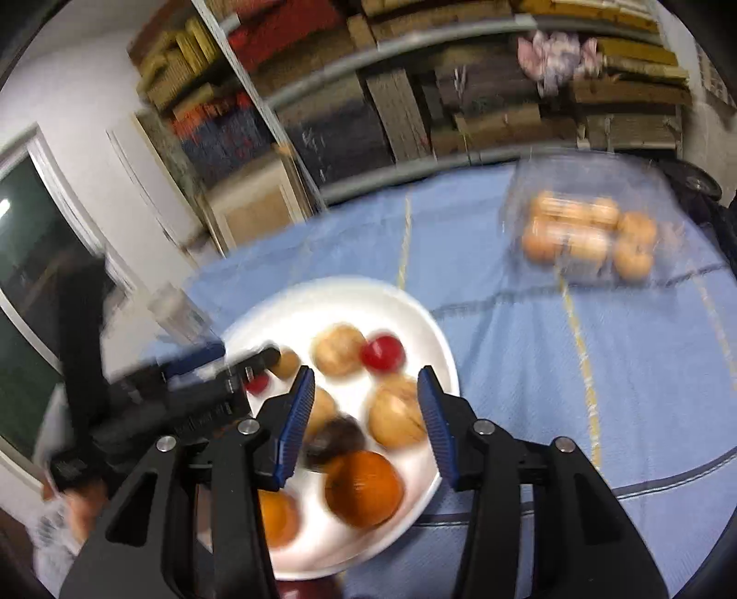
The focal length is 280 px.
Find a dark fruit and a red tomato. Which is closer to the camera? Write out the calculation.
Dark fruit: pixel (341, 435), depth ≈ 14.7 cm
Red tomato: pixel (382, 354), depth ≈ 19.1 cm
Compare the depths: 14.7 < 19.1
Answer: dark fruit
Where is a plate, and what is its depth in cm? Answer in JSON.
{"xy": [290, 319], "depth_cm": 28.0}
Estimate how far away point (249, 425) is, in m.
0.07
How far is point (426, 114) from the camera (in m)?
0.98
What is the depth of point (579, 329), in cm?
16.5
